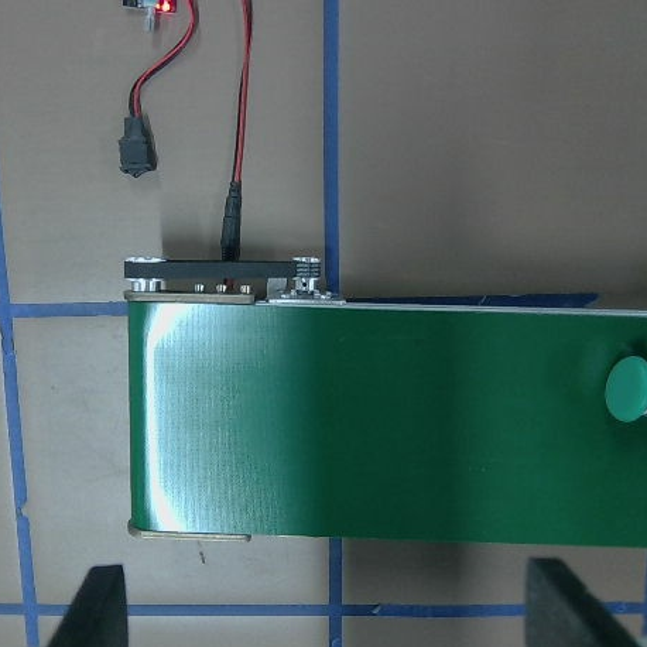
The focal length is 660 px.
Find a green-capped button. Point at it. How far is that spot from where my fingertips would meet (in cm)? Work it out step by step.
Where the fingertips would meet: at (320, 576), depth ≈ 16.0 cm
Green-capped button: at (630, 387), depth ≈ 38.4 cm
Ahead = object depth - fingertip depth = 38.4 - 16.0 = 22.4 cm
Right of the fingertips ≈ 19.9 cm
Down from the fingertips ≈ -3.0 cm
Distance = √(ahead² + right² + down²) = √(22.4² + 19.9² + (-3.0)²) = 30.1 cm
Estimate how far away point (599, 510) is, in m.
0.410
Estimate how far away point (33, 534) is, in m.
0.510
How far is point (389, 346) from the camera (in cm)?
40.1
